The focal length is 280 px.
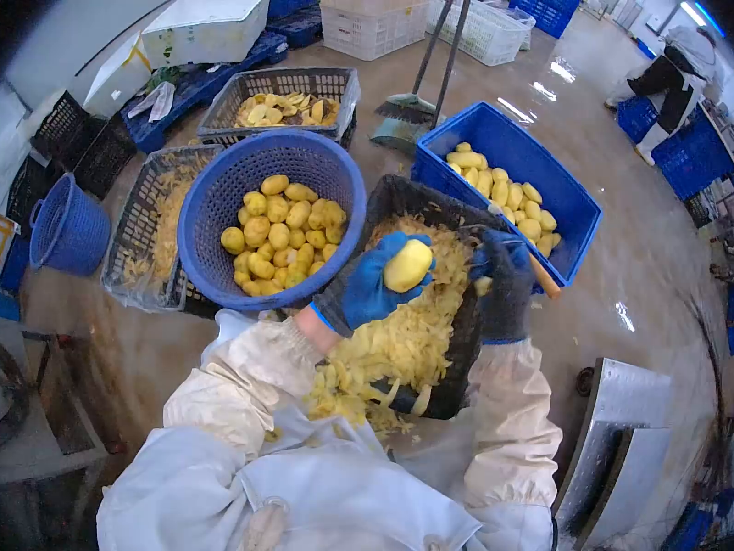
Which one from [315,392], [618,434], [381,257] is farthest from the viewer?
[618,434]

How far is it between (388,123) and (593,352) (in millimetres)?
1286

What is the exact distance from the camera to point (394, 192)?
0.71 m

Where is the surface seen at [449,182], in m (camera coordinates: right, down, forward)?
(0.236, -0.270, 0.758)

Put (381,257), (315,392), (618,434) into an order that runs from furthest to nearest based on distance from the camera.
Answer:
(618,434) > (315,392) > (381,257)

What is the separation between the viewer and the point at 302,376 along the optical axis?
314 mm

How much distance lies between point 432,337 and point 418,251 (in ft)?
1.45

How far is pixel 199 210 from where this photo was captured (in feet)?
2.01

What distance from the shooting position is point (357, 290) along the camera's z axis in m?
0.34

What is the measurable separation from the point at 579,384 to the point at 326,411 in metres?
0.96

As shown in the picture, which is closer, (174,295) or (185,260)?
(185,260)

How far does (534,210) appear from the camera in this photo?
91.8 centimetres

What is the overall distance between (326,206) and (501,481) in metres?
0.74

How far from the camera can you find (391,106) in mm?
959

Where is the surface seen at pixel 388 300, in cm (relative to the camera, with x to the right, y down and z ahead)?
(2.8, 3.4, 37.8)

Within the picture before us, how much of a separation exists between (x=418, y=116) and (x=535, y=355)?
0.99 meters

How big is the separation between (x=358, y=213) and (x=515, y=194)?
0.74 metres

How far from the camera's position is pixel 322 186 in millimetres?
808

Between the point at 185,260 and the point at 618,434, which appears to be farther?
the point at 618,434

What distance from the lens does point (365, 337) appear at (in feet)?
2.15

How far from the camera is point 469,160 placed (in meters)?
0.97

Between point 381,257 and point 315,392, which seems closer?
point 381,257

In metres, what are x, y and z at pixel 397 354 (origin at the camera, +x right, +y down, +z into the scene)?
(0.072, 0.188, 0.654)
